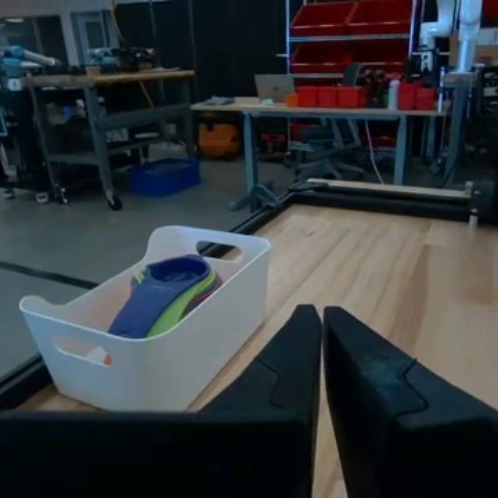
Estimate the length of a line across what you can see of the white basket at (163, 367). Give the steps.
Actual span ≈ 20.0 cm
Opposite edges: (53, 379), (268, 268)
Span in pixels = sqrt((268 - 53)^2 + (379 - 268)^2) = 242 px
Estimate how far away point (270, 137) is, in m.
4.476
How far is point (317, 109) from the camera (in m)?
2.906
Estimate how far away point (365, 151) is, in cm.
354.0
